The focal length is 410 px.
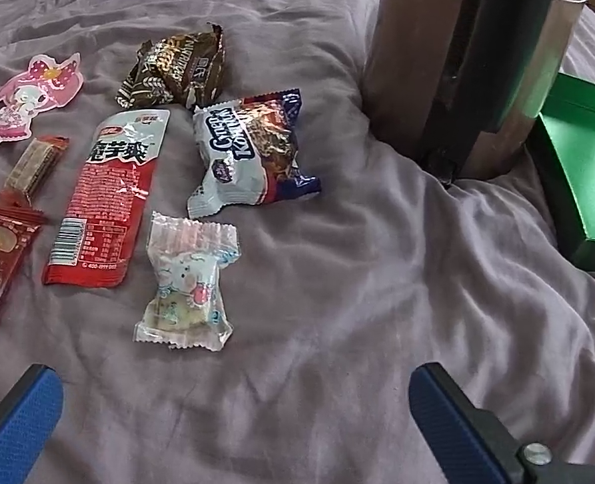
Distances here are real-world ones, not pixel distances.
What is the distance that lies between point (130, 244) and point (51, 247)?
57 mm

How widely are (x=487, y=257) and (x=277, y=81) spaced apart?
0.653ft

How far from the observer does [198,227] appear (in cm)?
21.2

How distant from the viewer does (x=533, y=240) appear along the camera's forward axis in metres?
0.224

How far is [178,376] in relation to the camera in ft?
0.581

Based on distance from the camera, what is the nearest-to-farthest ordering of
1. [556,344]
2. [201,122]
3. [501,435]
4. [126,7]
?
[501,435] → [556,344] → [201,122] → [126,7]

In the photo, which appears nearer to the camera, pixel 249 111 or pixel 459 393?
pixel 459 393

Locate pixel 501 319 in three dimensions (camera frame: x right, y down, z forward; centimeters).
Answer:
(10.8, 3.9, 19.4)

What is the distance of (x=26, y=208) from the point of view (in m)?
0.235

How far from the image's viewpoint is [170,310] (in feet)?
0.639

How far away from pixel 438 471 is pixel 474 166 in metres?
0.200

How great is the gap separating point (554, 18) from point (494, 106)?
0.285ft

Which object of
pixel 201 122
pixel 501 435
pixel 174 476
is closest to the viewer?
pixel 501 435

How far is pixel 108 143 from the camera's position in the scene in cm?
25.2

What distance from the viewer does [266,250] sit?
22.3 cm

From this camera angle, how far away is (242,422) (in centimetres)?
16.6

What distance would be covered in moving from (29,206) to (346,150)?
217mm

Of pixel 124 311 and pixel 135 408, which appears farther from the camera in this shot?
pixel 124 311

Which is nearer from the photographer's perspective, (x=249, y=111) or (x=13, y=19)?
(x=249, y=111)

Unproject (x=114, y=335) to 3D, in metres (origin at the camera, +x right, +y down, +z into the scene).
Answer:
(-0.090, 0.047, 0.187)

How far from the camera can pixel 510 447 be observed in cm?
7.1

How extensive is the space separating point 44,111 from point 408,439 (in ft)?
1.131

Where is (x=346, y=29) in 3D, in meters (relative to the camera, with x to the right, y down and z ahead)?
(0.050, -0.195, 0.343)
